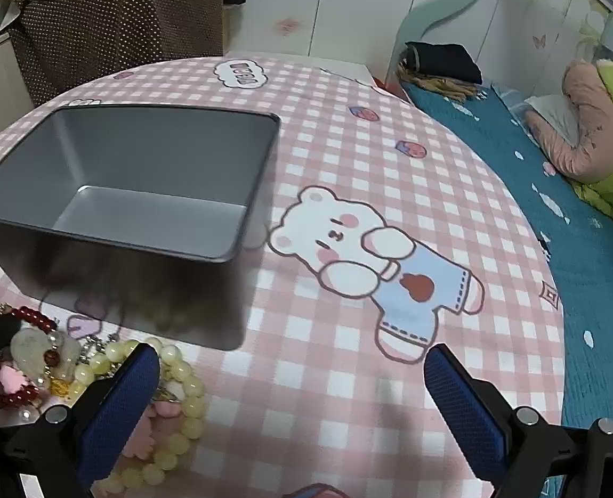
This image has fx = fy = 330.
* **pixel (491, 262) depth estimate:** 20 cm
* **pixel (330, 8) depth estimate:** 114 cm
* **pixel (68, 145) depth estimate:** 16 cm
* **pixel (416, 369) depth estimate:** 15 cm
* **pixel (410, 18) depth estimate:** 113 cm
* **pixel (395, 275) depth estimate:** 19 cm
